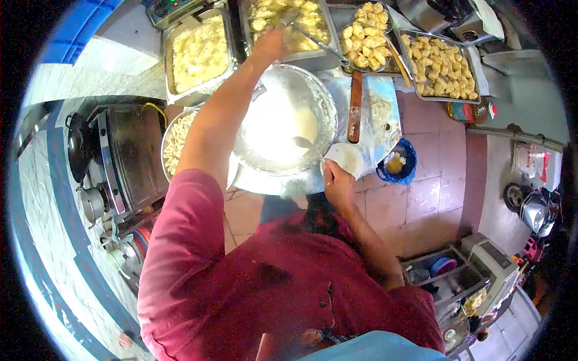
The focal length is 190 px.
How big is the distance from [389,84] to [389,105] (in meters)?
0.097

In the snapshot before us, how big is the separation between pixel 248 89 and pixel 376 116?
1.715ft

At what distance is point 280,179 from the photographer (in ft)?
2.403

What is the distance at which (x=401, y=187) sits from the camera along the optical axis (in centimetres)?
138.9

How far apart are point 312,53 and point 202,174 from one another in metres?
0.468

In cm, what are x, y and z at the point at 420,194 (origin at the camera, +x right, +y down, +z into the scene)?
(115.3, 4.1, 139.3)

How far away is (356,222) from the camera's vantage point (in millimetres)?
423

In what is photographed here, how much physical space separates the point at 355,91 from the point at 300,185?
16.35 inches

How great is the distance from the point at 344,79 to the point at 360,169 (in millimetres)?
358

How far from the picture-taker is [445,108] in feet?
3.436

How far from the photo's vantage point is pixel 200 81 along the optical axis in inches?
18.65

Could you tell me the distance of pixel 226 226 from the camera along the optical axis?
152.9 centimetres

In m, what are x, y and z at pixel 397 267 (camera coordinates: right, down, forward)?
(0.912, 0.679, 1.331)

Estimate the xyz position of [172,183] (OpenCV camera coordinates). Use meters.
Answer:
(-0.152, -0.008, 0.198)

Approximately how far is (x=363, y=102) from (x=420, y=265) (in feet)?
4.980

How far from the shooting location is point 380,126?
642 millimetres

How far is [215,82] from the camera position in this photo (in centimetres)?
45.0

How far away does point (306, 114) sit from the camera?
65.0 centimetres
